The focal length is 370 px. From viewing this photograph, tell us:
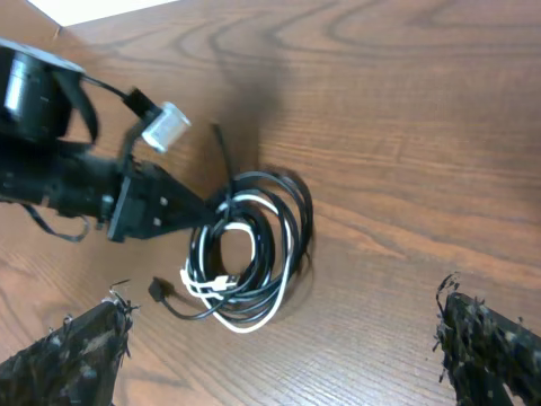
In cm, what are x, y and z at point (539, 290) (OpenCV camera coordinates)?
(18.5, 6.0, 24.9)

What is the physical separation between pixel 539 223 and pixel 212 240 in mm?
298

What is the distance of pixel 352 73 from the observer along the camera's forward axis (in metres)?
0.395

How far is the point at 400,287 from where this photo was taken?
296 mm

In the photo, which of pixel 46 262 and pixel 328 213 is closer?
pixel 328 213

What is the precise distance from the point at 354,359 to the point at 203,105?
14.74 inches

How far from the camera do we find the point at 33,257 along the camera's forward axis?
608 mm

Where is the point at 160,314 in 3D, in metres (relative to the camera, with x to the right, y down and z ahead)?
(-0.126, 0.127, 0.419)

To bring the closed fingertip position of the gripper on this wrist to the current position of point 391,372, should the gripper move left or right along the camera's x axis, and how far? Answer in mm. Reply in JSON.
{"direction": "right", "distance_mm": 92}

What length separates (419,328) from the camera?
0.915ft

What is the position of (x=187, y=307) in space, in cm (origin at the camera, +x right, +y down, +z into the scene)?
(-9.1, 11.5, 40.3)

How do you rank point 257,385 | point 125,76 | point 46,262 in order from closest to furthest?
point 257,385
point 46,262
point 125,76

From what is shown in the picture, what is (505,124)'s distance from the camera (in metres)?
0.296

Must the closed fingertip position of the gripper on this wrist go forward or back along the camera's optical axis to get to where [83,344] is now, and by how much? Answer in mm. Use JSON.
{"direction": "back", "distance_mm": 19}

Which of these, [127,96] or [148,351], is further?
[148,351]

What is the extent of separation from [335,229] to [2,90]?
0.288m

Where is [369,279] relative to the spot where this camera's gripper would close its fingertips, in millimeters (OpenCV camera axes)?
(84, 30, 216)

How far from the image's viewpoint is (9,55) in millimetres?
263

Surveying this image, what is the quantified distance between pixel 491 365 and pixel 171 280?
40.0 cm

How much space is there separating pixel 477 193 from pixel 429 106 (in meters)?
0.095

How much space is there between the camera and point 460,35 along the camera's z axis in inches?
13.53

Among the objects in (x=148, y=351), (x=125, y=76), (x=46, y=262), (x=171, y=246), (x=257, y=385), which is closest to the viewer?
(x=257, y=385)

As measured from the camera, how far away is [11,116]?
0.271 meters

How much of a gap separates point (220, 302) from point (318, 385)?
0.120 m

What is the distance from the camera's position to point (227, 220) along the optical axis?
39.6cm

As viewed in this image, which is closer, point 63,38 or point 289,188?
point 289,188

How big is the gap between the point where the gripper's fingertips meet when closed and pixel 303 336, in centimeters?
24.6
